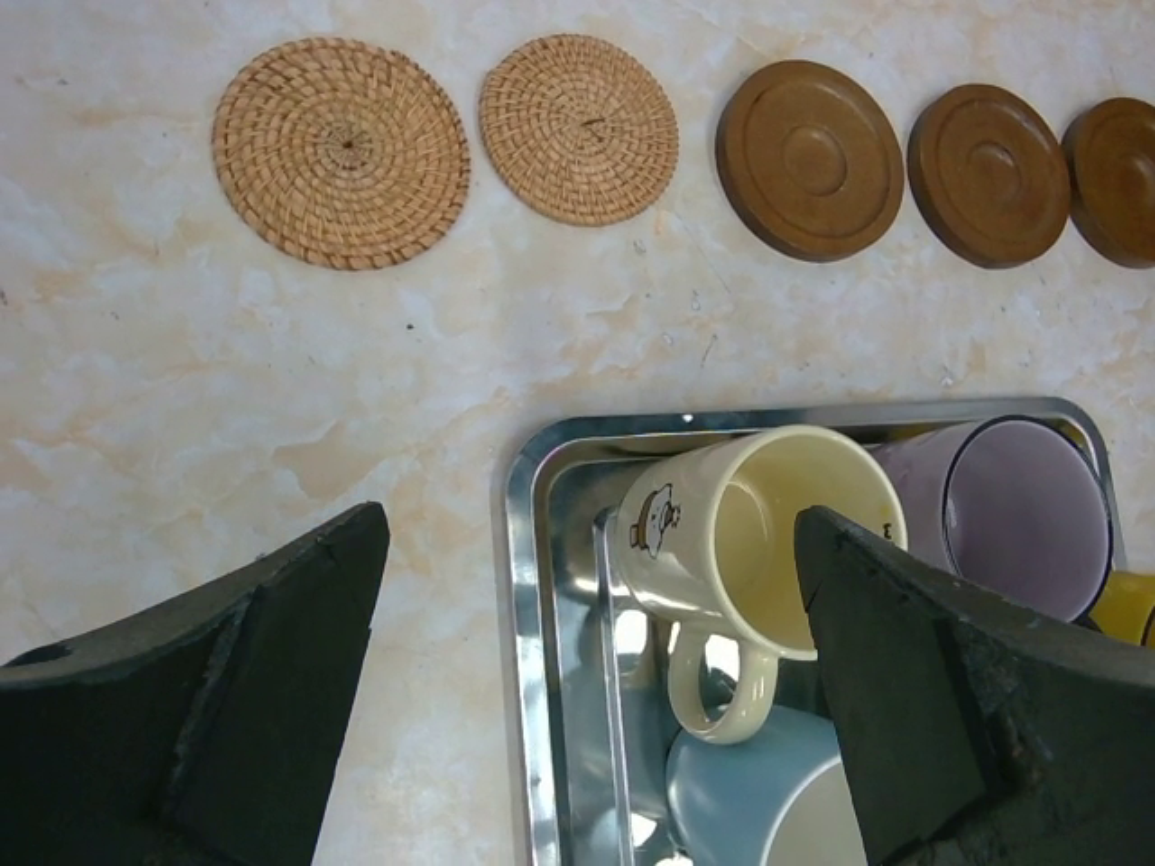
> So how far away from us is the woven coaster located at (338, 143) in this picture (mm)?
Roughly 305 mm.
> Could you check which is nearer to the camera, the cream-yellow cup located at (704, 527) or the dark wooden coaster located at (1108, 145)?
The cream-yellow cup.
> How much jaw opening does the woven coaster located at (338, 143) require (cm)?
Roughly 10.6 cm.
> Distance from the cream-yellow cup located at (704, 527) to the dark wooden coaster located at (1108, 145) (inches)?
Roughly 16.1 in.
